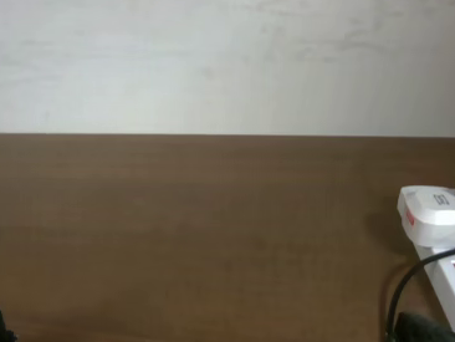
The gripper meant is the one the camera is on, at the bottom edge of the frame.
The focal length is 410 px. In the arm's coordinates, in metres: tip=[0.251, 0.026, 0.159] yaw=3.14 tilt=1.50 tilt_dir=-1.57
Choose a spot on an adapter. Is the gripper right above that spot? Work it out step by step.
Adapter: at (449, 210)
Going straight down, the gripper lands: below the picture
Error right in the picture ≈ 0.195 m
Error up in the picture ≈ 0.210 m
Picture right, in the arm's axes = (cos(yaw), sin(yaw)) = (cos(3.14), sin(3.14)) = (-1.000, 0.002)
Picture up, in the arm's axes = (-sin(yaw), cos(yaw)) = (-0.002, -1.000)
Move = error right × picture right + error up × picture up = 0.195 × (-1.000, 0.002) + 0.210 × (-0.002, -1.000) = (-0.195, -0.210) m
Target = tip + move = (0.251, 0.026) + (-0.195, -0.210) = (0.056, -0.184) m
Length of the move = √((-0.195)² + (-0.210)²) = 0.287 m
Lined up (within 0.02 m)? 0.287 ≥ 0.02, so no
